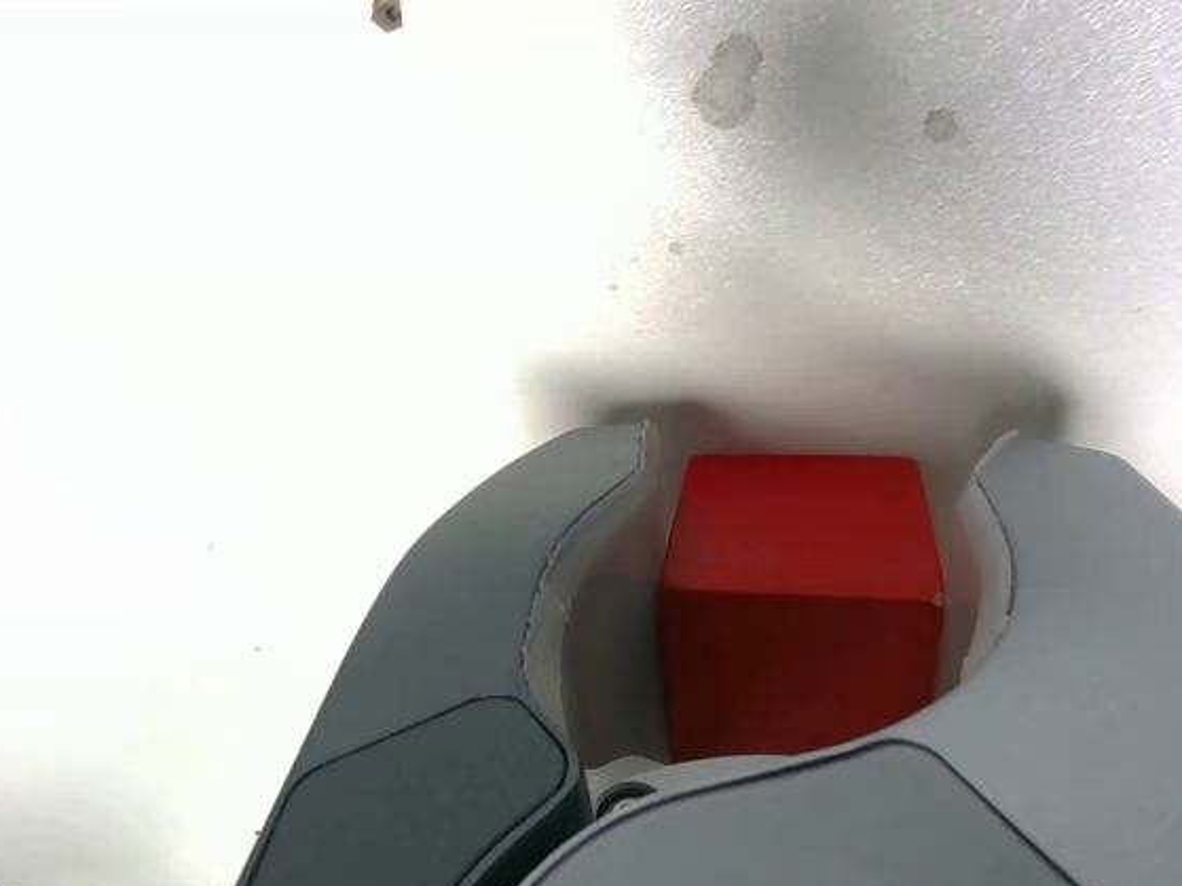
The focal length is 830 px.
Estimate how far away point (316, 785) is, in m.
0.07
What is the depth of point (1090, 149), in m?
0.11
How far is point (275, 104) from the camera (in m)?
0.13
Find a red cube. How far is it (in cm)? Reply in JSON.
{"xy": [802, 569], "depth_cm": 11.5}
